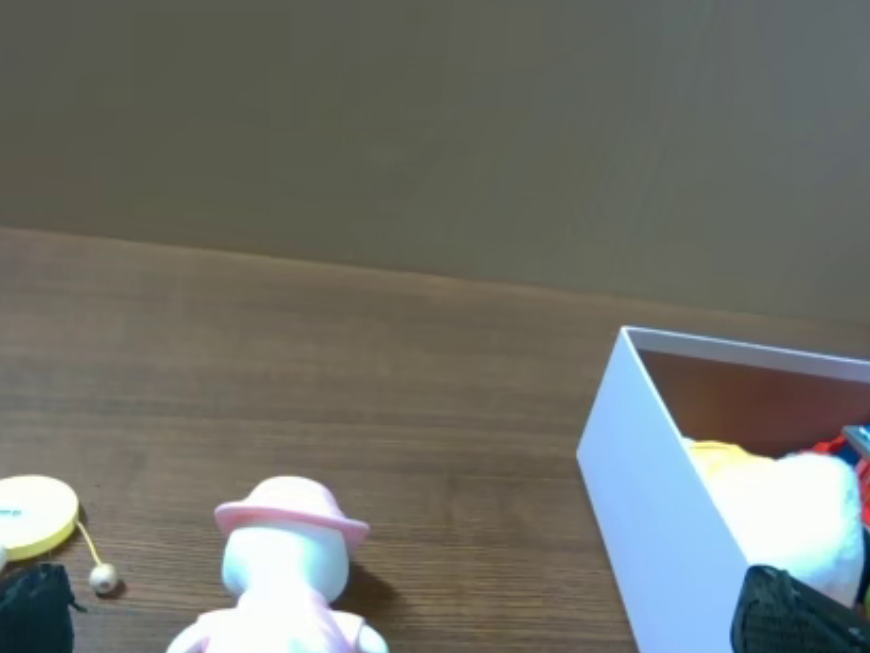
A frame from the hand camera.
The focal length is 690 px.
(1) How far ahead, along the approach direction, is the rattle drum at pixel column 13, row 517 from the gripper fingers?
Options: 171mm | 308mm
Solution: 171mm
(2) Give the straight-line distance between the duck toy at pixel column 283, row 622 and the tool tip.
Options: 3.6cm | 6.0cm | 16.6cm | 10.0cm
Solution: 16.6cm
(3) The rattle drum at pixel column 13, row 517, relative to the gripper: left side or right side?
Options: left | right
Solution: left
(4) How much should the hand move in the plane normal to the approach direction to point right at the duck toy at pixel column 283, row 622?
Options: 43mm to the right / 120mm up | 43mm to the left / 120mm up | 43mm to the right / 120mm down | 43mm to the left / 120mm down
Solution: 43mm to the left / 120mm down
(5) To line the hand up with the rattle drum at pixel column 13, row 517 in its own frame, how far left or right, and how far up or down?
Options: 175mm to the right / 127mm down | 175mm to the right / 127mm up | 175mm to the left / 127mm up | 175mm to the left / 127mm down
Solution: 175mm to the left / 127mm down
